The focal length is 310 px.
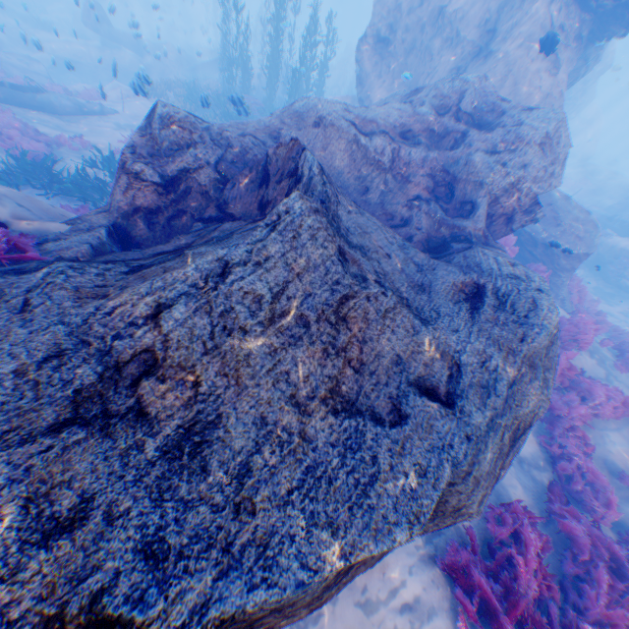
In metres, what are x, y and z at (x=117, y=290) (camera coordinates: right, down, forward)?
(-2.00, -0.24, 3.19)

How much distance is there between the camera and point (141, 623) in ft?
5.88

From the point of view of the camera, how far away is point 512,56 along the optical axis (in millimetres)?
11617

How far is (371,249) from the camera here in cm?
468

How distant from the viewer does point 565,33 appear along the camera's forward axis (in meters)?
11.5

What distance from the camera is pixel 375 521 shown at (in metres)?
2.48

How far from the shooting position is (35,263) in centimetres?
376

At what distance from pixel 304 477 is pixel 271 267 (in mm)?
2035

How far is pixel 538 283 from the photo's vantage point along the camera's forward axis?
470 centimetres

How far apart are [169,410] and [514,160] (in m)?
8.90

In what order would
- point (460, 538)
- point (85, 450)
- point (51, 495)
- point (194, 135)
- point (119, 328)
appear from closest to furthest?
point (51, 495), point (85, 450), point (119, 328), point (460, 538), point (194, 135)

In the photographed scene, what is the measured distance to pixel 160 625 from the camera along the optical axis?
1798mm

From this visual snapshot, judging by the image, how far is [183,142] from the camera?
5.66 m

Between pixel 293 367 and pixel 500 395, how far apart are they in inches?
97.4

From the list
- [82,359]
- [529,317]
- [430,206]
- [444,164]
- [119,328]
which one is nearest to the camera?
[82,359]

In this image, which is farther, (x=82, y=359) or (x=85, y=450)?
(x=82, y=359)

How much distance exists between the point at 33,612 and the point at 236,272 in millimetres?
2687

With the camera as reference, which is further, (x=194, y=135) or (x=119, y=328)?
(x=194, y=135)

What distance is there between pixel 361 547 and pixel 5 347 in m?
3.24

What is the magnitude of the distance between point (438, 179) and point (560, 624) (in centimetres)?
861

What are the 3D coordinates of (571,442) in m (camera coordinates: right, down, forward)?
(5.94, 2.96, 7.27)

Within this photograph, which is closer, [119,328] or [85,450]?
[85,450]

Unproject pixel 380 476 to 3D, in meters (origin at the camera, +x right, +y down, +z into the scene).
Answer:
(0.57, 1.40, 2.72)
